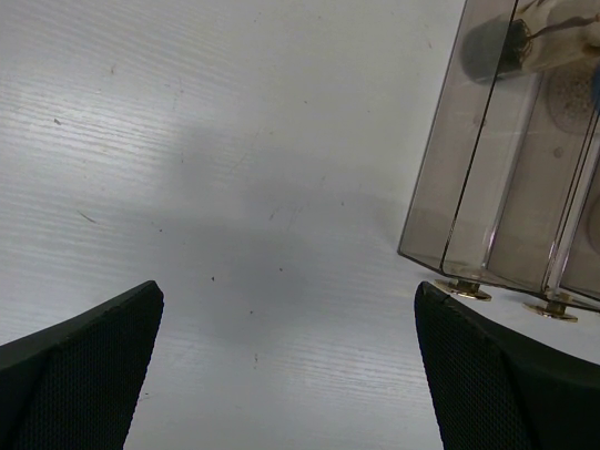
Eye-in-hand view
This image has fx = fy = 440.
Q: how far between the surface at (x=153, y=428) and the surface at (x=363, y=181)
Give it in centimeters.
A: Best guess: 22.5 cm.
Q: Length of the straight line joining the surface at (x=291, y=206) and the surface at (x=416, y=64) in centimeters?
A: Looks like 13.3 cm.
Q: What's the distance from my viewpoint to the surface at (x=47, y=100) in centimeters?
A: I'd say 25.2 cm.
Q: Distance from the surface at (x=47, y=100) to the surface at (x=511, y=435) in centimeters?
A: Estimated: 27.7 cm.
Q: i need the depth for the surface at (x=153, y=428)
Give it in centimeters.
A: Looks like 29.5 cm.
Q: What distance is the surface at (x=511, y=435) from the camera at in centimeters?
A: The camera is 7.5 cm from the surface at (x=511, y=435).
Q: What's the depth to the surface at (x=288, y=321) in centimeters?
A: Somewhere near 30.9 cm.
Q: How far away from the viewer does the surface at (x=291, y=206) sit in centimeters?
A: I'd say 29.8 cm.
